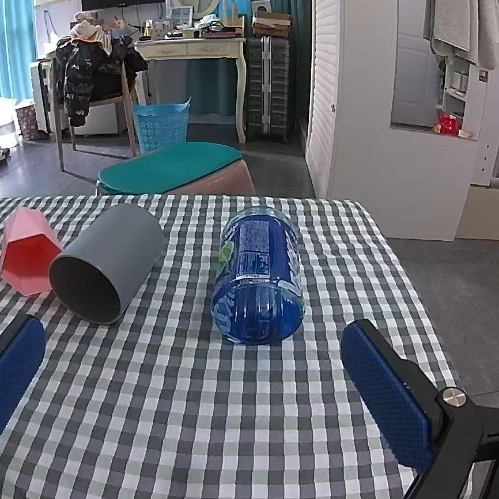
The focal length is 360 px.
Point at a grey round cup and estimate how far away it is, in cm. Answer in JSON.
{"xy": [110, 269], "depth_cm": 26.1}
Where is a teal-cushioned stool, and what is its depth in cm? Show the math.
Location: (196, 168)
Edge pixels: (106, 168), (246, 168)
Apparent span = 246 - 106 = 140 px
Real span ≈ 29.5 cm
Distance from the camera = focal length * real span / apparent span = 360 * 29.5 / 140 = 75.9 cm
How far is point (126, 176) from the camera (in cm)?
68.3
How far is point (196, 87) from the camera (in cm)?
260.5
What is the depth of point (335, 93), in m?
1.115
